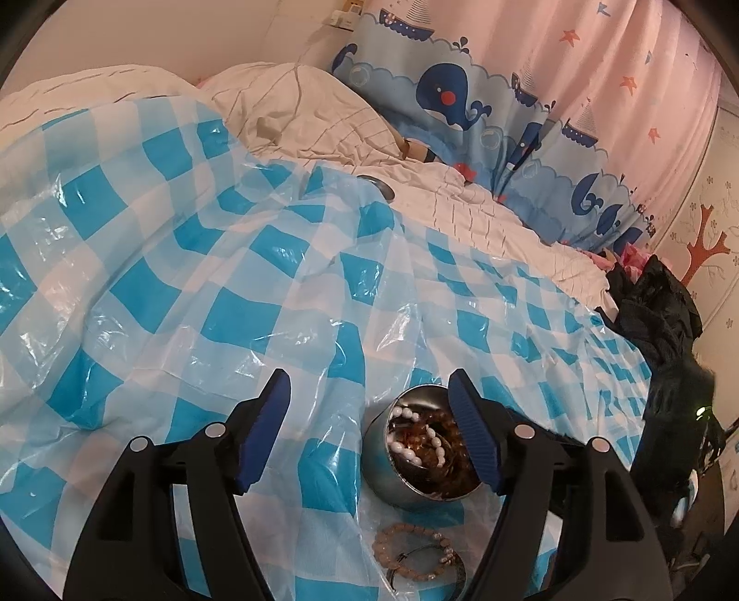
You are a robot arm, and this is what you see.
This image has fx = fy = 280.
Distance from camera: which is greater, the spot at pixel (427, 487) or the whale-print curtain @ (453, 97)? The whale-print curtain @ (453, 97)
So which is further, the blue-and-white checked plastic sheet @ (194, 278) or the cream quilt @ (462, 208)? The cream quilt
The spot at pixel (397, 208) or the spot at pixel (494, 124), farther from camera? The spot at pixel (494, 124)
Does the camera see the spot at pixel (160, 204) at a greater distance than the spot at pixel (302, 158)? No
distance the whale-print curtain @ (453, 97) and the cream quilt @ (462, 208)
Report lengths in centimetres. ~45.7 cm
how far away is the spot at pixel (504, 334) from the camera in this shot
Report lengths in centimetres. ~39.4 cm
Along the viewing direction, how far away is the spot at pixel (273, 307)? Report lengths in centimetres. ~23.7 cm
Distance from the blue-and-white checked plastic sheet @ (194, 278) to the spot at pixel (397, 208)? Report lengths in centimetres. ~48.8 cm
